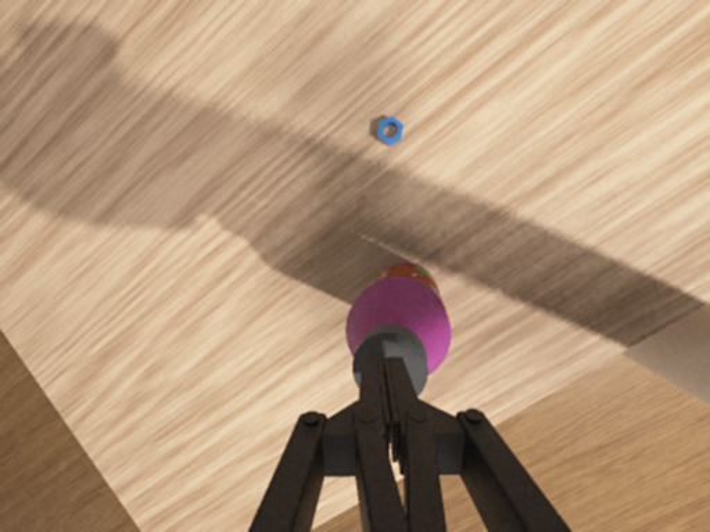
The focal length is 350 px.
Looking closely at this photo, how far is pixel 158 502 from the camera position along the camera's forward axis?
371 mm

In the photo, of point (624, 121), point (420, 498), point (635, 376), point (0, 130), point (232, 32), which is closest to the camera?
point (420, 498)

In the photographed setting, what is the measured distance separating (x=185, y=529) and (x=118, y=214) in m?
0.332

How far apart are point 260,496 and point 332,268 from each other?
0.788 ft

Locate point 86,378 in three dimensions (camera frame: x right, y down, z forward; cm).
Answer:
(-28.2, 11.9, 37.2)

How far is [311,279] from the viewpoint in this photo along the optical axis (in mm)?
318

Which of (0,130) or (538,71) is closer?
(538,71)

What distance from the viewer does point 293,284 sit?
322 mm

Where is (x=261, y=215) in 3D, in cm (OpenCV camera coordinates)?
(-8.5, -4.6, 32.1)

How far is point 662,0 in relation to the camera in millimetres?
253

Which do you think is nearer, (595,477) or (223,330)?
(223,330)

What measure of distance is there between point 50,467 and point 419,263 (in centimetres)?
176.1

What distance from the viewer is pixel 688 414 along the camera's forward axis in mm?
939

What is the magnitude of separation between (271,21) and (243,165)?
12.3 centimetres

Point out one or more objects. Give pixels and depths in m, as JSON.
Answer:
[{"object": "nut", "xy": [384, 125], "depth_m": 0.287}, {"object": "bottle", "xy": [401, 311], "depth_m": 0.164}]

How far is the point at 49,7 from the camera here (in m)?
0.338

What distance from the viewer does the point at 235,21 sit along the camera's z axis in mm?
308

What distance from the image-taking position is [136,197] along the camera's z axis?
13.44 inches
